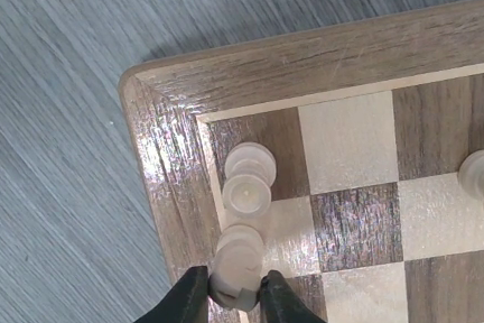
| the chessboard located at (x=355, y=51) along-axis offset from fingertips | 5.3 cm. |
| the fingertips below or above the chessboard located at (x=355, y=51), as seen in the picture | Below. |
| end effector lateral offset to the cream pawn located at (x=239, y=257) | Right by 0.2 cm. |
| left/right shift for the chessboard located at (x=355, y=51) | Right by 3.8 cm. |
